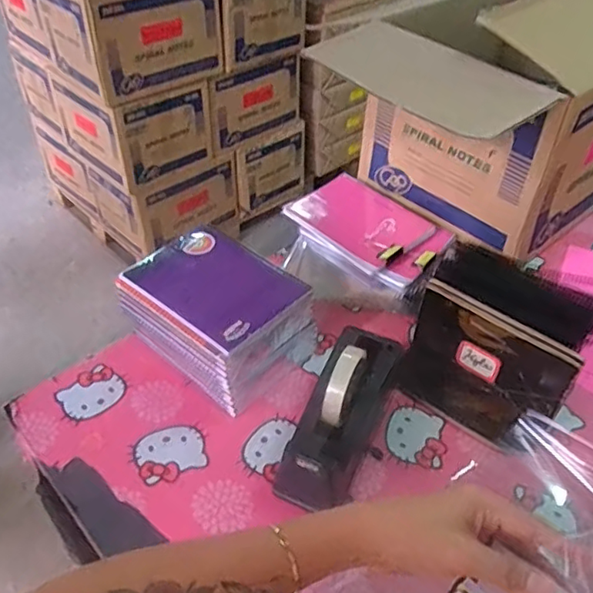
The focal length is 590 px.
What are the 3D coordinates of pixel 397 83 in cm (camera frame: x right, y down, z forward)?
(15.9, -33.6, 93.2)

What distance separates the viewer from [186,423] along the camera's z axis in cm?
73.8

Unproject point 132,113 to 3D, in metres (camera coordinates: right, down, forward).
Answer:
(-0.526, -0.585, 1.890)

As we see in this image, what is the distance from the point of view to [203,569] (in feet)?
1.29

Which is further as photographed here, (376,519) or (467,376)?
(467,376)

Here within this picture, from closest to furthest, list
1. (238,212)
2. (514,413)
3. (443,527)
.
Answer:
(443,527) → (514,413) → (238,212)

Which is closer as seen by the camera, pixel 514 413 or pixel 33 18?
pixel 514 413

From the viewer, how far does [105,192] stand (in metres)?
2.33

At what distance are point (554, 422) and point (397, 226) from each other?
44.0cm

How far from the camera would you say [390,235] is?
1.02 meters

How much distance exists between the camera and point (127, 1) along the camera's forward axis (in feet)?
5.64

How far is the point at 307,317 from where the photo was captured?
773mm

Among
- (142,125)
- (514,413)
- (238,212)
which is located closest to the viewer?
(514,413)

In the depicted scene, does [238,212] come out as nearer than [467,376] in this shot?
No

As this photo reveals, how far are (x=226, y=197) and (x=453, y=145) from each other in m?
1.55

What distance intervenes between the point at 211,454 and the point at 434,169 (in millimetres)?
593

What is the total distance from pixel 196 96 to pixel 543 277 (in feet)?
4.77

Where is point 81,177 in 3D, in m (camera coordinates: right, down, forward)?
(-0.930, -0.514, 2.551)

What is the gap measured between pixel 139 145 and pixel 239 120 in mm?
426

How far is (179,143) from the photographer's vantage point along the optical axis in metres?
2.09

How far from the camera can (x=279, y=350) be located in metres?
0.75

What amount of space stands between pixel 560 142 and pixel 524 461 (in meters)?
0.43

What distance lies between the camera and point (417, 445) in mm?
718
